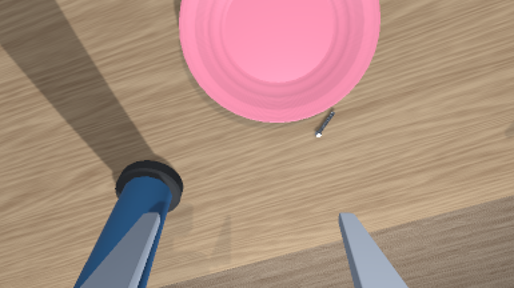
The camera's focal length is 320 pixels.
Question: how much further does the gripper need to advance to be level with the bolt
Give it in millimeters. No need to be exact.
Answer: 264 millimeters forward.

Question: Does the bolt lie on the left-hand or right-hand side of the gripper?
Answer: I'd say right.

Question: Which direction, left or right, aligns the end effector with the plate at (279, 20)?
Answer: Right, no doubt.

